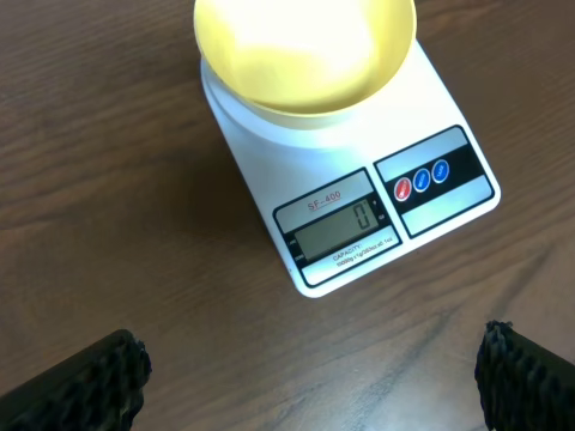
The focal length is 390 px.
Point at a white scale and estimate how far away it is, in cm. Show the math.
Pixel: (365, 184)
Endpoints: (248, 186), (445, 87)
Span in pixels = sqrt((445 - 248)**2 + (186 - 87)**2) = 220 px
Real span ~ 15.1 cm
Distance from the camera = focal length * real span / span in pixels = 390 * 15.1 / 220 = 26.8 cm
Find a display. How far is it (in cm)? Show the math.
Pixel: (352, 222)
Endpoints: (301, 247), (372, 211)
Span in pixels = sqrt((372 - 301)**2 + (247 - 211)**2) = 80 px
Real span ~ 5.1 cm
Distance from the camera = focal length * real span / span in pixels = 390 * 5.1 / 80 = 24.9 cm
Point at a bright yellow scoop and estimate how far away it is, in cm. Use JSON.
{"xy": [304, 54], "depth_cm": 25.0}
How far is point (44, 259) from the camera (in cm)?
25.5
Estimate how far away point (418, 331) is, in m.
0.252
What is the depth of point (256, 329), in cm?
24.9
